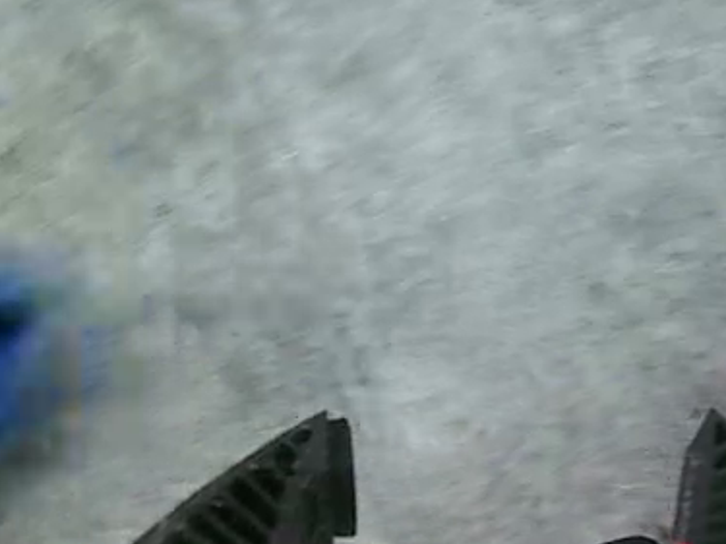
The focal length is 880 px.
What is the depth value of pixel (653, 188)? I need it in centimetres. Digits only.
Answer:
21.9
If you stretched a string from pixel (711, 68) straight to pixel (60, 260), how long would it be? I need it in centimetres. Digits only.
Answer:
17.1
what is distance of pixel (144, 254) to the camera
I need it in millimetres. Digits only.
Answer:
234
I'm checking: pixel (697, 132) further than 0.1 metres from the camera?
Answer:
Yes
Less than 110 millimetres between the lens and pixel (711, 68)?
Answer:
No
